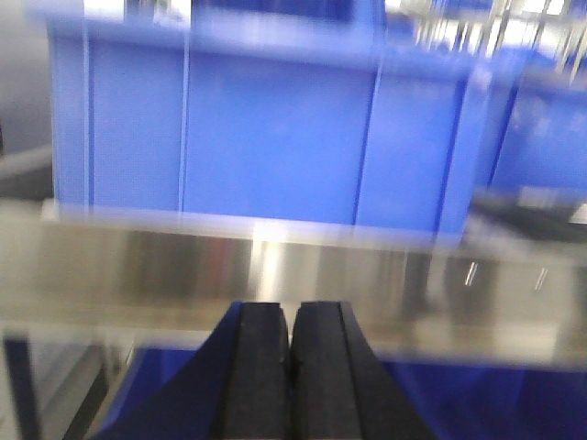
measured depth of the surface at <369, 398> (millimeters) = 77
measured depth of the surface at <71, 85> (millimeters) = 338
foreground pick, the surface at <358, 62> vs the surface at <359, 352> = surface at <359, 352>
the surface at <339, 123> distance to camera (millimeters) = 362
sensor-to-surface at <20, 284> distance (millimeters) = 350
Euclidean distance the surface at <371, 305> to the surface at <359, 352> (millimeters) = 297
the surface at <371, 305> distance from viewpoint (millimeters) = 376
